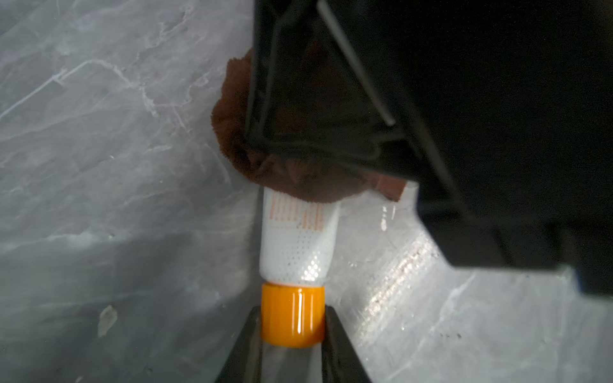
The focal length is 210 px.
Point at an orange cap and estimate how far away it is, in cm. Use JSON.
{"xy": [292, 306], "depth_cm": 8.6}
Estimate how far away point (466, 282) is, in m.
0.109
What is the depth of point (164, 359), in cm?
10.2
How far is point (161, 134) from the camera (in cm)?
12.4
